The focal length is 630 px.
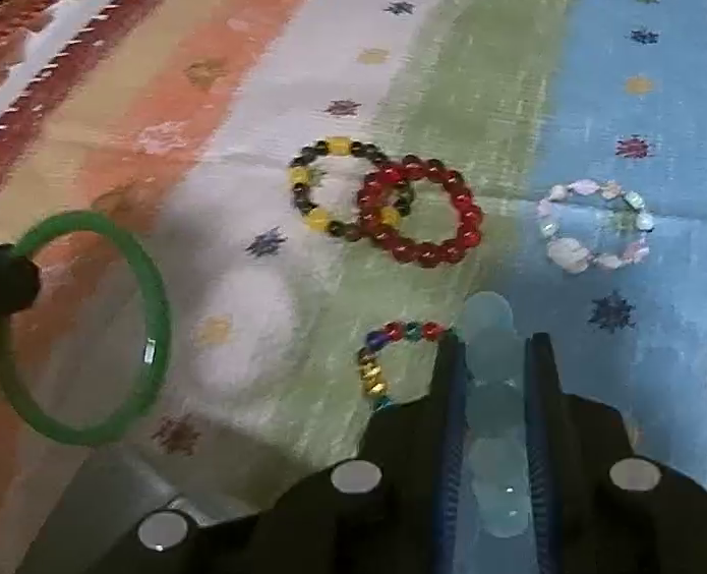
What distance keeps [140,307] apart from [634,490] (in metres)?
0.32

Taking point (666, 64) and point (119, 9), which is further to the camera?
point (119, 9)

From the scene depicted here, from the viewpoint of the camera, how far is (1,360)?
0.613 ft

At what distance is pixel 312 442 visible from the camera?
0.937 feet

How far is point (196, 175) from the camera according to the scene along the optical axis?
40.1 cm

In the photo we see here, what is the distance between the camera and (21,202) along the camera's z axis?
0.43 metres

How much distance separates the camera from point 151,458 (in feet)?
0.97

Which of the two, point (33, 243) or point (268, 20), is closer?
point (33, 243)

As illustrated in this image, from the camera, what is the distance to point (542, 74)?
39.0 centimetres

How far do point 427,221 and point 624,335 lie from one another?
12.4cm

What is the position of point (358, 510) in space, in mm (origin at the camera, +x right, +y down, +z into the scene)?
(0, 29, 77)

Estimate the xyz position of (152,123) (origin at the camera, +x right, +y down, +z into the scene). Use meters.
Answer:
(-0.157, -0.117, 0.447)

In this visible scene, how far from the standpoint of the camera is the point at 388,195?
357 millimetres

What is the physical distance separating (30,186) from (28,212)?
30 mm

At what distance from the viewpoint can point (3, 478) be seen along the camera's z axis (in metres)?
0.30

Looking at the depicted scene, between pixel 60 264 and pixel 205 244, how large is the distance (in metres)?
0.11

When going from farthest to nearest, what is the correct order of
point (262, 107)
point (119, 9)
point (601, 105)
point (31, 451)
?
point (119, 9) → point (262, 107) → point (601, 105) → point (31, 451)
